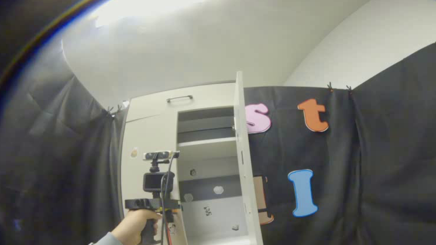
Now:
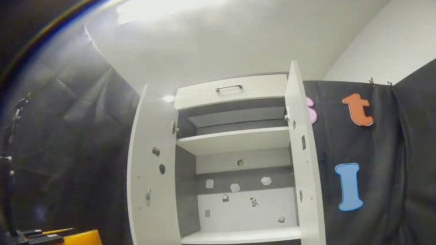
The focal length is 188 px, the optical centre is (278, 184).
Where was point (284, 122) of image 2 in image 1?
[232, 132]
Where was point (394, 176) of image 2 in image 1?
[348, 181]
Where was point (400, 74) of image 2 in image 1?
[360, 78]
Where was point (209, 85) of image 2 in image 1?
[161, 95]
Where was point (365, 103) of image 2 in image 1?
[321, 109]
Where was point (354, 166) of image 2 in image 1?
[308, 173]
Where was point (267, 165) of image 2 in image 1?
[219, 174]
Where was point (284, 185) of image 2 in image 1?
[235, 193]
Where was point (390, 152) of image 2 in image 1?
[345, 157]
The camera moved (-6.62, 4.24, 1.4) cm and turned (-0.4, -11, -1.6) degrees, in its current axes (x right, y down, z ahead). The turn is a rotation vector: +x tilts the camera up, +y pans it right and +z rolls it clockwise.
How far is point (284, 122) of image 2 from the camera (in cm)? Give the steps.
In image 1: (232, 132)
Lens distortion: too large to triangulate
Estimated depth ≈ 96.5 cm
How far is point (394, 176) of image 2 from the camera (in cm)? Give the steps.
In image 1: (348, 181)
Lens distortion: too large to triangulate
Estimated depth ≈ 103.7 cm
